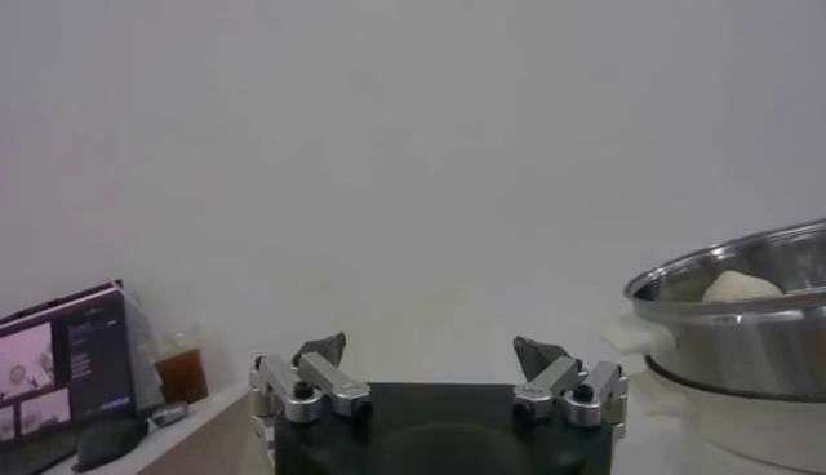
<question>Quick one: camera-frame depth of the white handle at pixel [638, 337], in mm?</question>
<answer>About 390 mm.</answer>
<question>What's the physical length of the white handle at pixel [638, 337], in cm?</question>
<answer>About 6.3 cm, I think.</answer>
